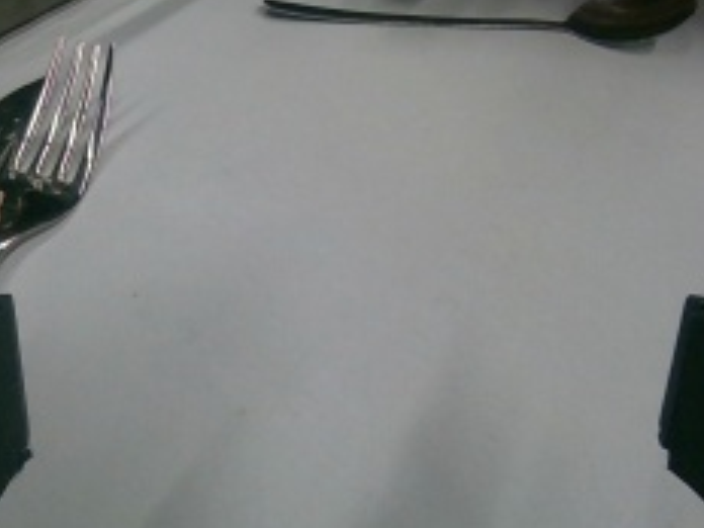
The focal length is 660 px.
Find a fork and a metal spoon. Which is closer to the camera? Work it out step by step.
Fork: pixel (34, 195), depth ≈ 17.4 cm
Metal spoon: pixel (641, 7), depth ≈ 27.9 cm
Compare the depths: 17.4 < 27.9
Answer: fork
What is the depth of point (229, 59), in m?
0.232
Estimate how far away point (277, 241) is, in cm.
18.0
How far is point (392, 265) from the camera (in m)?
0.181
